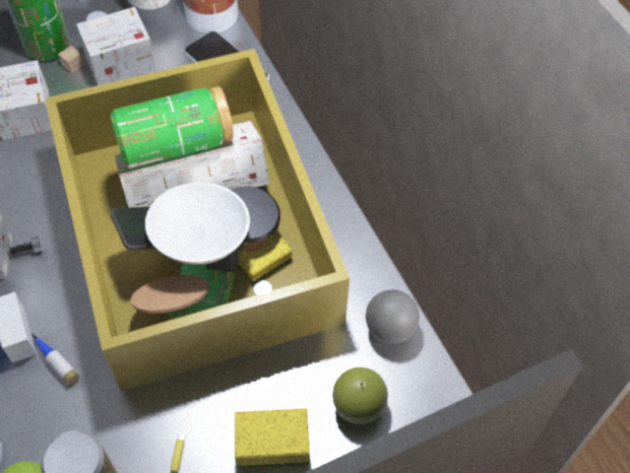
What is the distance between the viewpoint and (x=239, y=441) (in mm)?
1017

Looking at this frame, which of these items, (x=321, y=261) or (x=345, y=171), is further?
(x=345, y=171)

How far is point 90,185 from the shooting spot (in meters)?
1.257

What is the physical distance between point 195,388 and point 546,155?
0.579m

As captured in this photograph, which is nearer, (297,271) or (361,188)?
(297,271)

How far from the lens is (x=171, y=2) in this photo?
1.422m

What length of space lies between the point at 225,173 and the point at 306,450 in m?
0.400

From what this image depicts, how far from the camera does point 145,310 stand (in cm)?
106.4

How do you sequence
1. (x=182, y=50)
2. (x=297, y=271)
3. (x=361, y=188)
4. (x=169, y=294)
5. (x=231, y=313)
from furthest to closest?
(x=361, y=188) > (x=182, y=50) > (x=297, y=271) > (x=169, y=294) > (x=231, y=313)

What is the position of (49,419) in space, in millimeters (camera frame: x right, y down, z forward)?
(-326, 225, 1069)

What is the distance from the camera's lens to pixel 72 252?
1.199 metres

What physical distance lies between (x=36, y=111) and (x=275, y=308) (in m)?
0.506

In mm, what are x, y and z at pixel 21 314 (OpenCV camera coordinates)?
(-372, 99, 1100)

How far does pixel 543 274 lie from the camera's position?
1.356 metres

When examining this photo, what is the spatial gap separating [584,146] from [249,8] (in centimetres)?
177.1

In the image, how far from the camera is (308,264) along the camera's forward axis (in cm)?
118.9

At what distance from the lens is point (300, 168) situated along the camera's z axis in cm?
113.1
